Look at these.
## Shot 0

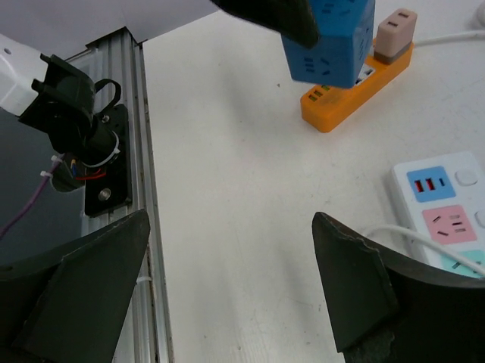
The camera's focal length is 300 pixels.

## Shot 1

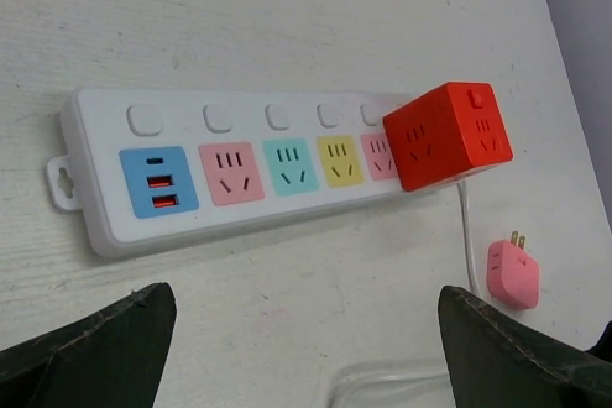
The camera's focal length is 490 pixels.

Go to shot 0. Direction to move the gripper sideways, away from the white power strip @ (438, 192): left.
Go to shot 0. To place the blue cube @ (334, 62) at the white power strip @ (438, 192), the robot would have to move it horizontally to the right in the image.
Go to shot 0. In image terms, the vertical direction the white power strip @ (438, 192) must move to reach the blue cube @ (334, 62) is up.
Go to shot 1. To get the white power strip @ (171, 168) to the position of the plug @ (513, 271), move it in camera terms 25.6cm right, 6.4cm down and 21.6cm forward.
